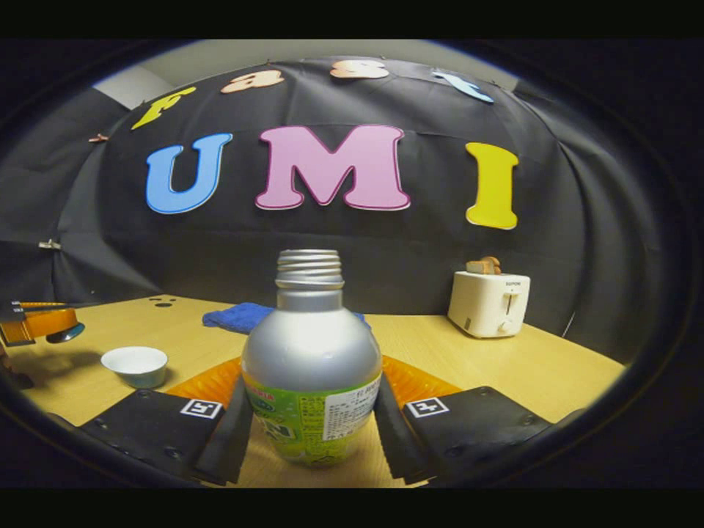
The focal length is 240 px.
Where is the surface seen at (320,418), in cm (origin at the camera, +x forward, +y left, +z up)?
(7.7, 1.0, -7.2)

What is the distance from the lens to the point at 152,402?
0.160 feet

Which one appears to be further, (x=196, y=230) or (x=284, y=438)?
(x=196, y=230)

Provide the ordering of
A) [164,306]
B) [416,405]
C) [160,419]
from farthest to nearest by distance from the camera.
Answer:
[164,306]
[416,405]
[160,419]

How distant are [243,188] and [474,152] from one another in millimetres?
648

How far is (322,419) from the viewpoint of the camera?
7.7 centimetres

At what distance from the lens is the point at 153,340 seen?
0.292m

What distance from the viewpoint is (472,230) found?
1.878ft

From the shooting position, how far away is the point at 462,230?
574 mm

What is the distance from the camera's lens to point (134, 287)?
0.498m

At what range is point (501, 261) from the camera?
583 mm

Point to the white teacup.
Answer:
[136, 364]

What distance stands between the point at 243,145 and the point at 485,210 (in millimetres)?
686

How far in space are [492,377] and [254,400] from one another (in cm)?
34.5

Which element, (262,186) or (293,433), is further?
(262,186)

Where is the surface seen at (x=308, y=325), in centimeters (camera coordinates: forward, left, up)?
(8.3, 1.6, -2.6)

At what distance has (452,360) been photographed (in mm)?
347

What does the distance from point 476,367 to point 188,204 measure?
790 mm
